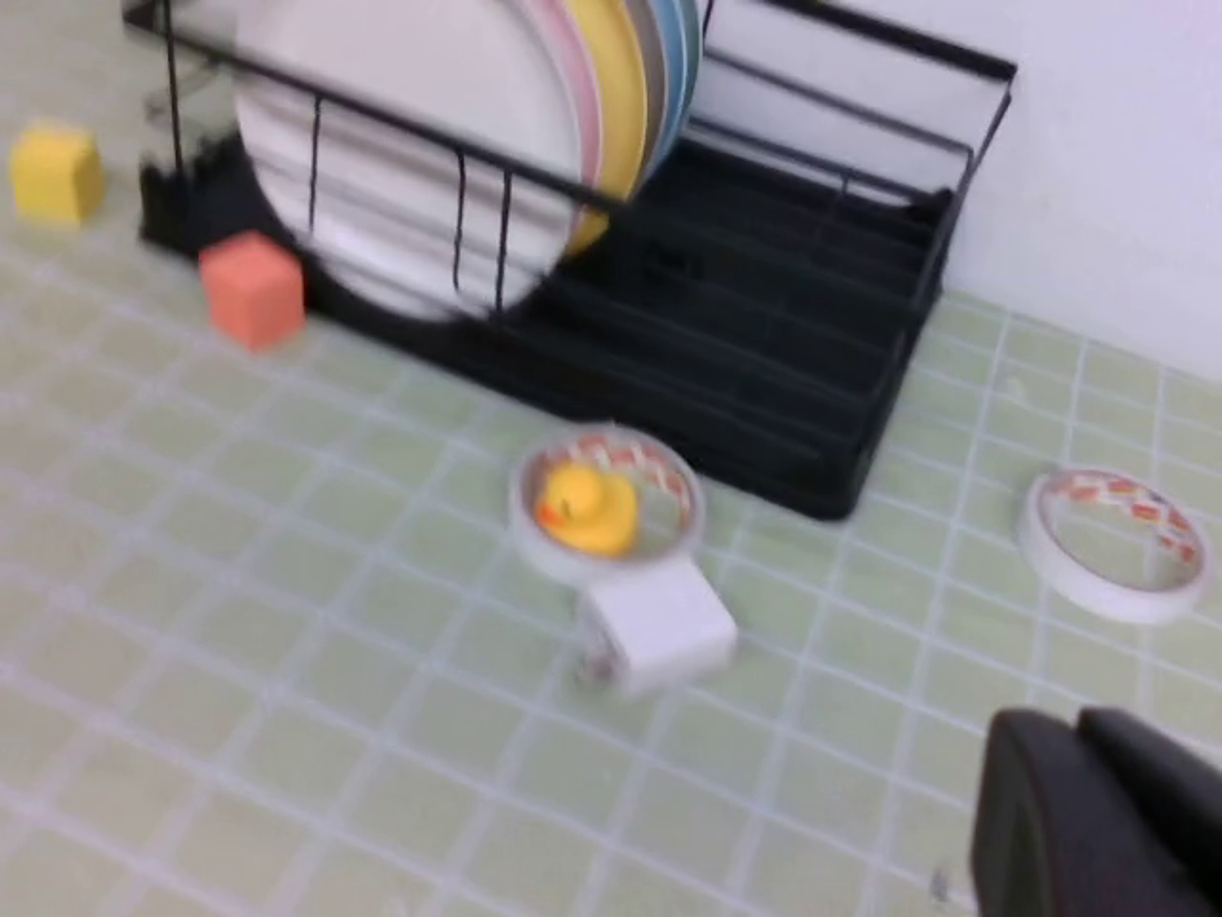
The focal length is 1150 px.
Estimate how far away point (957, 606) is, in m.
0.547
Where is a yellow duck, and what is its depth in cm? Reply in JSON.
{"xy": [587, 511], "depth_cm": 50.9}
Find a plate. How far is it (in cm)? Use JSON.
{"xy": [472, 67], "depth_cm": 55.9}
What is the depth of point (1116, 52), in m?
0.636
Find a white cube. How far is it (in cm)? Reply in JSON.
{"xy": [659, 625], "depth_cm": 47.6}
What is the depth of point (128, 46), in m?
0.720
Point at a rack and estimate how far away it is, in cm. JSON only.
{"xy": [739, 323], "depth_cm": 64.2}
